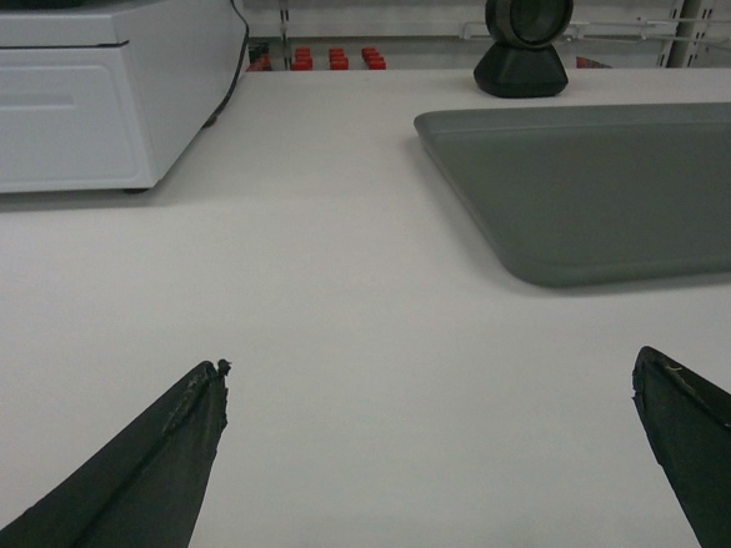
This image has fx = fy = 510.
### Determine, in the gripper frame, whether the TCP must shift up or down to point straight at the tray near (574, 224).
down

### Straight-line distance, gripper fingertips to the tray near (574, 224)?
24.2 cm

